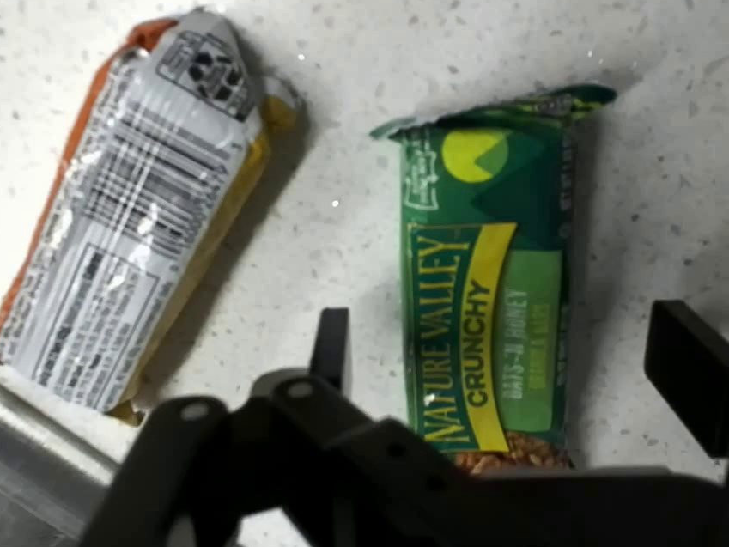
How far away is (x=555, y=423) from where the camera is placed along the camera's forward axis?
6.37 inches

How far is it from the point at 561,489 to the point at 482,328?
0.062m

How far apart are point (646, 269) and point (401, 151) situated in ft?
0.236

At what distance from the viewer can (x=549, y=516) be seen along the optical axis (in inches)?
3.50

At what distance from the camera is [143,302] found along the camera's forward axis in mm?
157

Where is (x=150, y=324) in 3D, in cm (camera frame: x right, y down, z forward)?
(-5.4, 1.3, 16.0)

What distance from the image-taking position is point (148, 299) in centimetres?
15.7

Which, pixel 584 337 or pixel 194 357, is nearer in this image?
pixel 584 337

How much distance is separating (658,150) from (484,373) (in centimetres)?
6.9

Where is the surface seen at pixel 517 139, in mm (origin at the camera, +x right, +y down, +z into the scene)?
(34, -30, 138)

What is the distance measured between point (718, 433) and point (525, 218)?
61 mm

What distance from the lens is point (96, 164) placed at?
14.5 cm

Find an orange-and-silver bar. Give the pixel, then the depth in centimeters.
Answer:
[129,209], 14.9 centimeters

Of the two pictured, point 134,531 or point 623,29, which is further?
point 623,29

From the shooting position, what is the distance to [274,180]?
16.8 centimetres

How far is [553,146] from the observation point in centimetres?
13.9

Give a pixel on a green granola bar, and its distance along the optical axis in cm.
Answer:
(491, 220), 14.4 cm

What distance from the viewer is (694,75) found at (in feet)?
0.469

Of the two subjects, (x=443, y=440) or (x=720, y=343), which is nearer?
(x=720, y=343)
